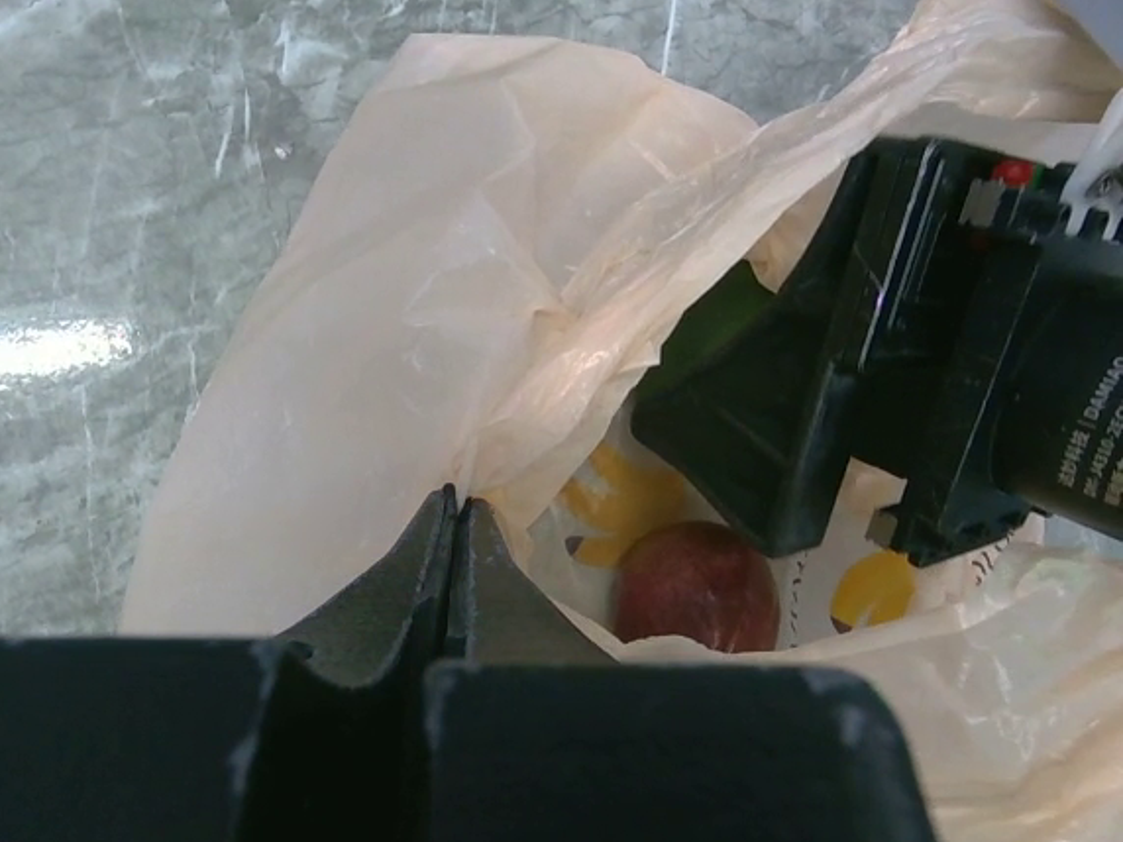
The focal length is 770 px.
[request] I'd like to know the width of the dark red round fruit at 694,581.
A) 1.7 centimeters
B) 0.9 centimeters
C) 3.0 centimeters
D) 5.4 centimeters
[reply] D)
